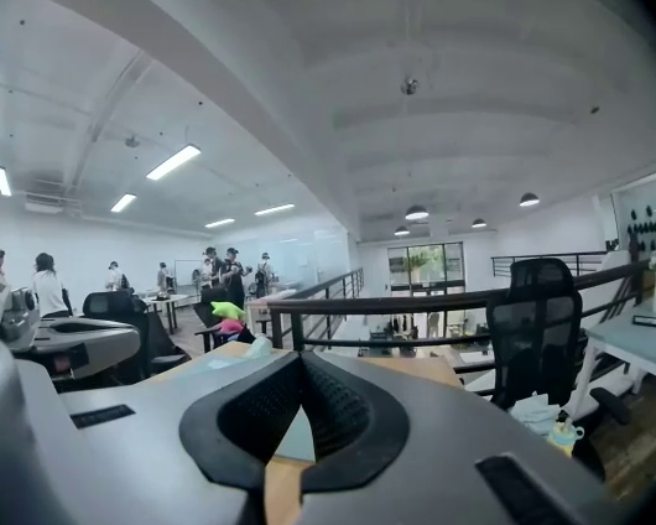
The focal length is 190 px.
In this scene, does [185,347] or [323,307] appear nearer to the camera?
[323,307]

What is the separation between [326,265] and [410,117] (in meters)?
4.05

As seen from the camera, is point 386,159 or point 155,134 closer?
point 155,134

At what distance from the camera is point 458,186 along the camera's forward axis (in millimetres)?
4933

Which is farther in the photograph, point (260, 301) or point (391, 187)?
point (391, 187)

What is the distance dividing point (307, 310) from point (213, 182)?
4776 millimetres

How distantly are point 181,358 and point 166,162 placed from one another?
258.0cm

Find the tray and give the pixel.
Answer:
(292, 435)

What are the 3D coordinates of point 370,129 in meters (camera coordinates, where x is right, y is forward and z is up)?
(0.827, 2.966, 2.386)

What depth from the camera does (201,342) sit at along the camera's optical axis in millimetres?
2790

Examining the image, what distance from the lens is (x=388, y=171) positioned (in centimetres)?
439.2

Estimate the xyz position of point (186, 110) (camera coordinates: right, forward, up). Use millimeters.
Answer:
(-1997, 1803, 2250)

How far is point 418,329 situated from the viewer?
6.95 meters

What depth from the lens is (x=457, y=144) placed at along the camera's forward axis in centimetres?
325.3

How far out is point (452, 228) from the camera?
6.20 meters

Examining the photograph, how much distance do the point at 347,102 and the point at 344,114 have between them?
0.27 m

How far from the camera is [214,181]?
4055 mm

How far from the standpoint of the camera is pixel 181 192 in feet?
13.38
